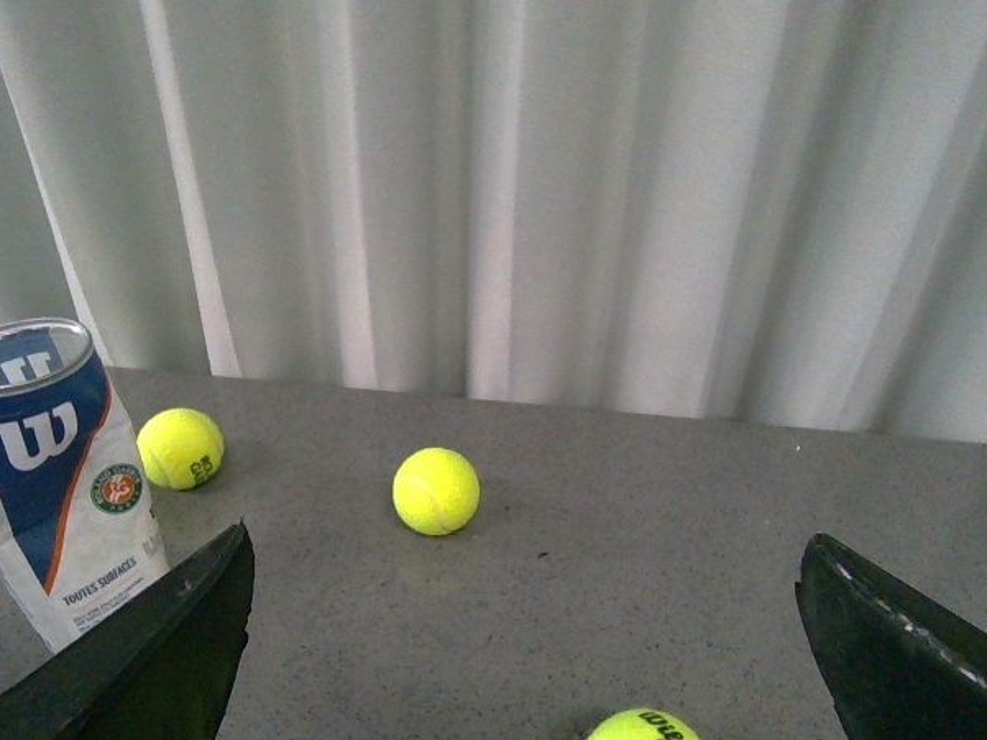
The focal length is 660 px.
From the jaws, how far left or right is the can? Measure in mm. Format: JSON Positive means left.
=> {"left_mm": 200}
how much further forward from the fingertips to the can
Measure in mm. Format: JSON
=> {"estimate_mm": 168}
